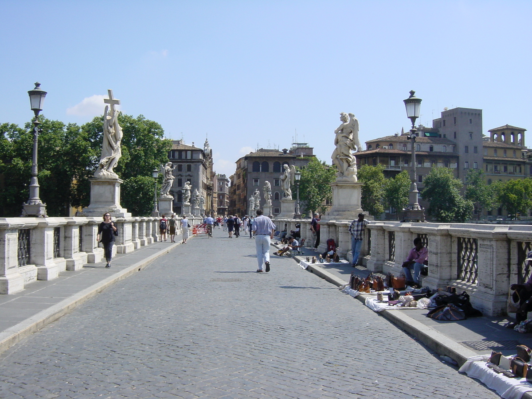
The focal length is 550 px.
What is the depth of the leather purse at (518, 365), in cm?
491.4
